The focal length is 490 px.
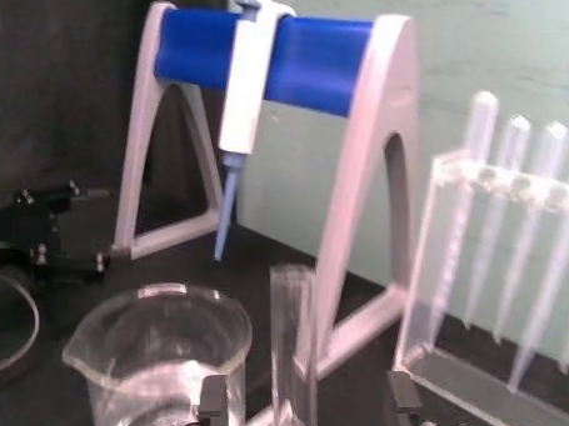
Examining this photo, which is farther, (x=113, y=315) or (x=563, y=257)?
(x=563, y=257)

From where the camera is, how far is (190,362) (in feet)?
1.003

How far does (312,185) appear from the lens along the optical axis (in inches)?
38.05

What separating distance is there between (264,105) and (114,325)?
2.484 ft

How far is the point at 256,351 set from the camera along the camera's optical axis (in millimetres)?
448

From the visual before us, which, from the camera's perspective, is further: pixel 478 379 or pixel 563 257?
pixel 478 379

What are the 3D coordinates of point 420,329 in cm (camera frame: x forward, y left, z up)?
(41.2, -11.4, -9.8)

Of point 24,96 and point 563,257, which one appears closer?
point 563,257

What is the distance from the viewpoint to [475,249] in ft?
2.572

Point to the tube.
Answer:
[293, 364]

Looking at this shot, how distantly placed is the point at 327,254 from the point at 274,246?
0.258 m

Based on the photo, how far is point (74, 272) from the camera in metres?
0.377

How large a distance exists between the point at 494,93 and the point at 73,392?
64.2 centimetres

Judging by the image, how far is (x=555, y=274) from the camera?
0.326 meters

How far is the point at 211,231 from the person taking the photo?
667 mm

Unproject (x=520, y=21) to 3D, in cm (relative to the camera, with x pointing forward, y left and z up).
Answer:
(65.6, -30.5, 24.7)

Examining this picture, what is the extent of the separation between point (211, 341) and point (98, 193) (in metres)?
0.214

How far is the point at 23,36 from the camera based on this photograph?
72.7 centimetres
